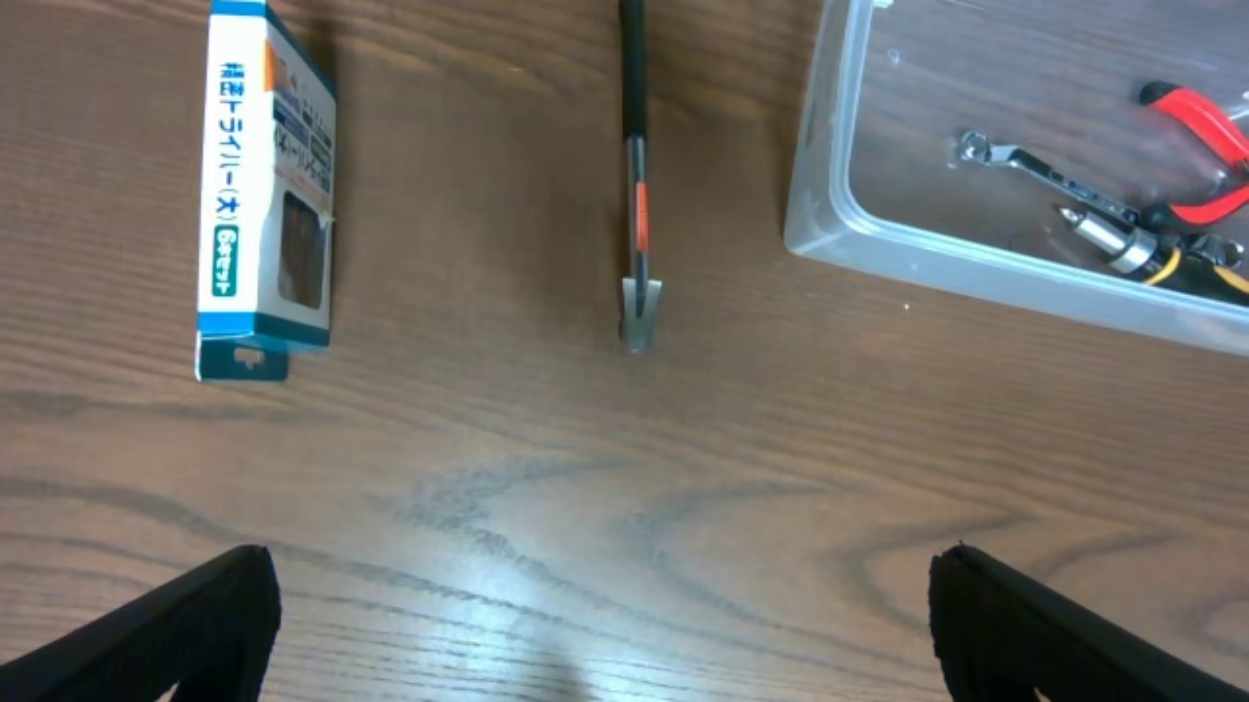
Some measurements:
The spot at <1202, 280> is 0.8 inches above the tabletop.
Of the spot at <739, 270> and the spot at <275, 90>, the spot at <275, 90> is higher.
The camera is 12.6 inches above the tabletop.
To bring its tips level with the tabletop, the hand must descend 8.8 inches.
